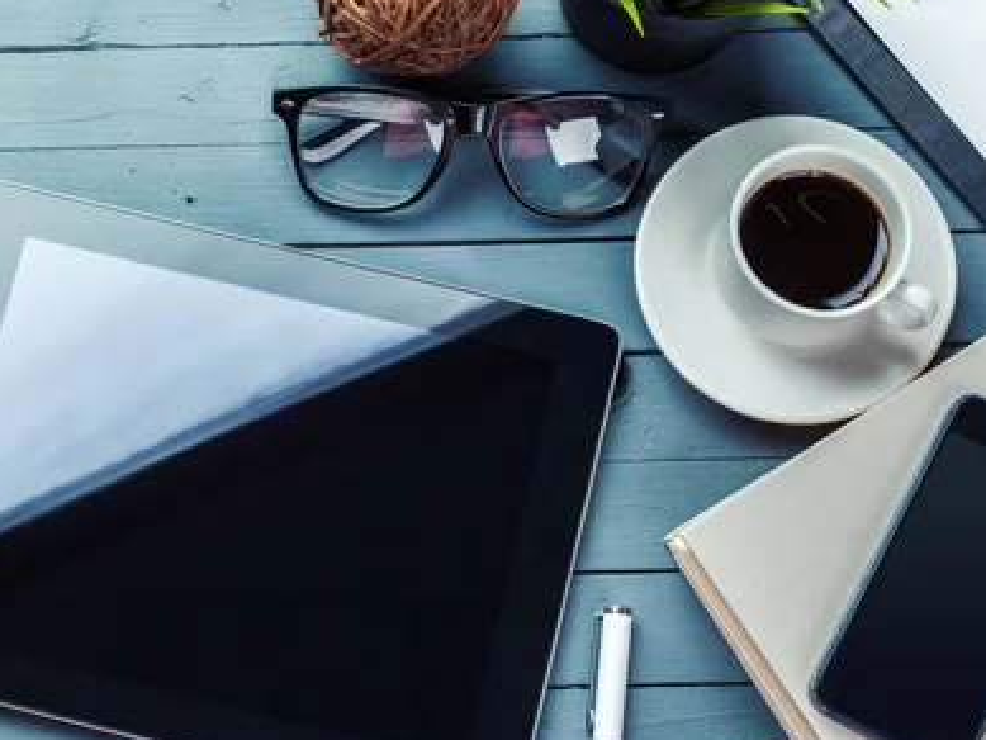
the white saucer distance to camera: 80.6 cm.
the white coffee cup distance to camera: 76.1 cm.
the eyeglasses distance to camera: 83.0 cm.
